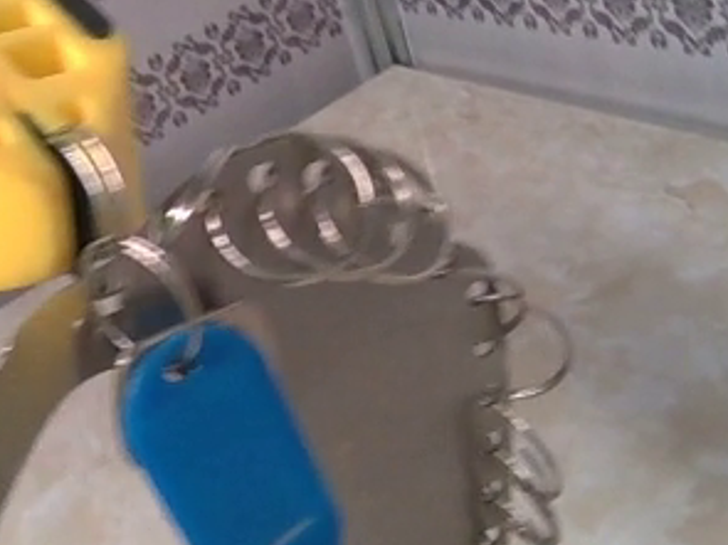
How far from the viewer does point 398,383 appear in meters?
0.157

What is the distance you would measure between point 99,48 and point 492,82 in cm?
73.8

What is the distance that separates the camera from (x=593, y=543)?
0.432m

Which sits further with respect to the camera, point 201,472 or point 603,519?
point 603,519

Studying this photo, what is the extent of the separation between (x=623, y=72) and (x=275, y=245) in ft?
2.137

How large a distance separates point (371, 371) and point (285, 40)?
77.8 centimetres

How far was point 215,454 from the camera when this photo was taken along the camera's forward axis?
13.3 cm

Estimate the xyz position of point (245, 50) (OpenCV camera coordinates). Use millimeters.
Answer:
(-108, -201, 872)

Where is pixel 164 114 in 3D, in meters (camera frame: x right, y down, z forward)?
(-0.177, -0.140, 0.842)

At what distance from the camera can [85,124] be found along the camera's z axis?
133mm

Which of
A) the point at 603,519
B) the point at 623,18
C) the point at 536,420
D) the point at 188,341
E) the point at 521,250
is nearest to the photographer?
the point at 188,341

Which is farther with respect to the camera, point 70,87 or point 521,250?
point 521,250

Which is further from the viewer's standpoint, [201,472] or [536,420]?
[536,420]

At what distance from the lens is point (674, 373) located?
1.645 feet

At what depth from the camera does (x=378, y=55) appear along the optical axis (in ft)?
3.086

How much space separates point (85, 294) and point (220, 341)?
0.020m

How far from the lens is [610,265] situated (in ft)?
1.915

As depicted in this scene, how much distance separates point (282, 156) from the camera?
145 millimetres

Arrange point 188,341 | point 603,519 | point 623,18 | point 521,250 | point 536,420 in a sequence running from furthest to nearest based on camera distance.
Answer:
point 623,18 > point 521,250 > point 536,420 > point 603,519 > point 188,341

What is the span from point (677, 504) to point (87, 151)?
0.373 metres

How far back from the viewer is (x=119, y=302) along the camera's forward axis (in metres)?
0.129

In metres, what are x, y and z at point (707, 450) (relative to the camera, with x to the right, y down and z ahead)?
(0.151, 0.079, 0.458)

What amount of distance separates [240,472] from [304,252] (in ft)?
0.109
